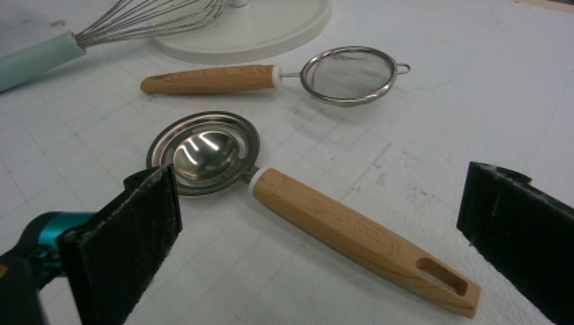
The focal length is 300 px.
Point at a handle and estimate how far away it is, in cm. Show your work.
Pixel: (367, 243)
Edges: (253, 177), (475, 304)
Size in the image = sqrt((475 - 253)^2 + (304 - 177)^2) = 256 px
Real size ≈ 11.7 cm
Depth = focal length * real size / size in the image = 300 * 11.7 / 256 = 13.7 cm
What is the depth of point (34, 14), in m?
0.393
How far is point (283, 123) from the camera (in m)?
0.214
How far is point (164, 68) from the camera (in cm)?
27.8
